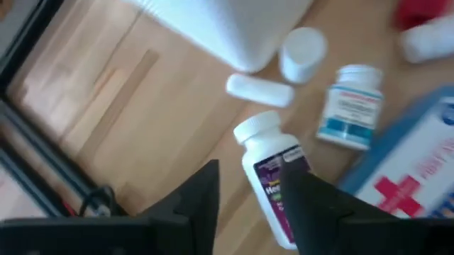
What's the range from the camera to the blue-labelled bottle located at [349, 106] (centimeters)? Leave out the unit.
22.8

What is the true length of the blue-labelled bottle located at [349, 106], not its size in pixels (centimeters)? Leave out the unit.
8.3

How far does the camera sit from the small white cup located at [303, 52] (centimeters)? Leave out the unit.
21.3

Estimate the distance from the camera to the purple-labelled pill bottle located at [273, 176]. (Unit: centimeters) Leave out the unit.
21.3

